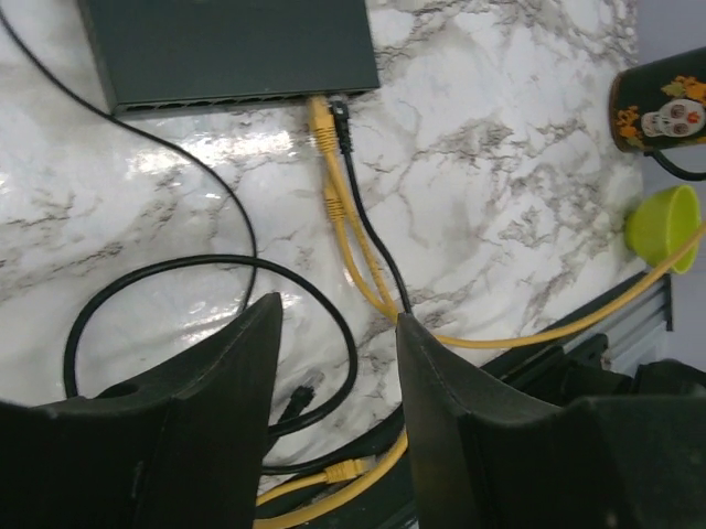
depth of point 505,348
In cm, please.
Maybe 42.1 cm.
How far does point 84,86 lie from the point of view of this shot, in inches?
About 8.0 in from the camera.
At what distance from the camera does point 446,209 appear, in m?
0.359 m or so.
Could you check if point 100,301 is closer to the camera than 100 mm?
No
